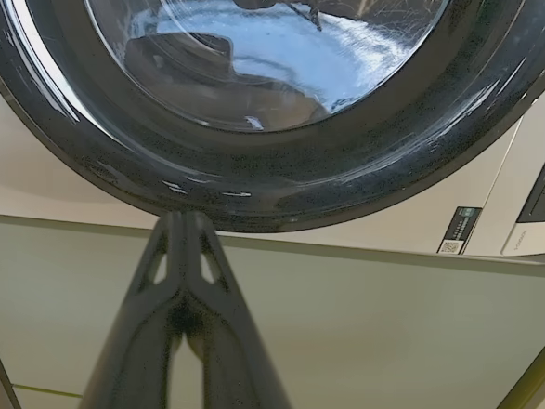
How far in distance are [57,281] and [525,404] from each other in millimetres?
627

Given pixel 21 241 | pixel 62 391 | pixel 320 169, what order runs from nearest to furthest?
pixel 320 169 < pixel 21 241 < pixel 62 391

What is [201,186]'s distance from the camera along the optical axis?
1.418ft

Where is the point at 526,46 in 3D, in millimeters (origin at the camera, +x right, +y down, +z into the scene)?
(188, -118, 362)

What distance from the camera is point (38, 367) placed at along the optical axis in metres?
0.736

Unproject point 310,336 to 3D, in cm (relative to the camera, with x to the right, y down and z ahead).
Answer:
(4.6, 16.8, 62.2)

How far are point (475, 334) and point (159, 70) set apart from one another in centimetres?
48.0

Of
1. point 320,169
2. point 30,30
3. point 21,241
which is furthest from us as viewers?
point 21,241

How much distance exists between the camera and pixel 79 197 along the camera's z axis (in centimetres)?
48.7

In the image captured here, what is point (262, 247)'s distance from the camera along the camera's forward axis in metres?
0.524

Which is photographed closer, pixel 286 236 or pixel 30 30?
pixel 30 30

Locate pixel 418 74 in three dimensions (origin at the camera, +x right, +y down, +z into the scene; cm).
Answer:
(12.2, -11.1, 40.3)

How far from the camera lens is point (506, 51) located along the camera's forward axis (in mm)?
369

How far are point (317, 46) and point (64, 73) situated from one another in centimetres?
22.5

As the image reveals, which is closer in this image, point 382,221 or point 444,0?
point 444,0

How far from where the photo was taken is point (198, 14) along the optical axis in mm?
376

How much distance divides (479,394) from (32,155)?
65.2cm

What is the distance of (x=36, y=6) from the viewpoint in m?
0.340

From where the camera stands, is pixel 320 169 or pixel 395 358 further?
pixel 395 358

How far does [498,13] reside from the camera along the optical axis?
35.9 centimetres

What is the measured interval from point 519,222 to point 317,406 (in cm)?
40.8

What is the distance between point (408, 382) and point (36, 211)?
538 mm

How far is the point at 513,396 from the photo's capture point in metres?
0.689
